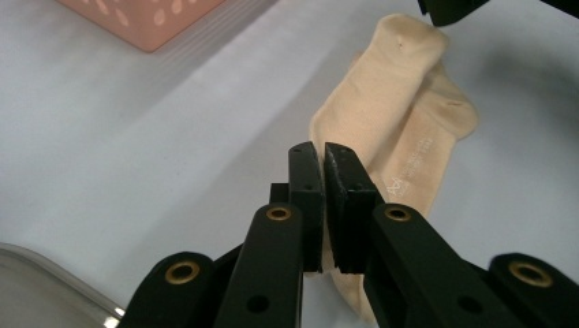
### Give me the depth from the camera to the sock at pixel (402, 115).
The camera is 17.7 centimeters from the sock at pixel (402, 115).

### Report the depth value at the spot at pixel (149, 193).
14.5 centimeters, roughly.

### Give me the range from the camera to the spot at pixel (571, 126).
Around 22.8 centimeters.

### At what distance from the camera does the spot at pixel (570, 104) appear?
I'd estimate 24.2 centimeters.

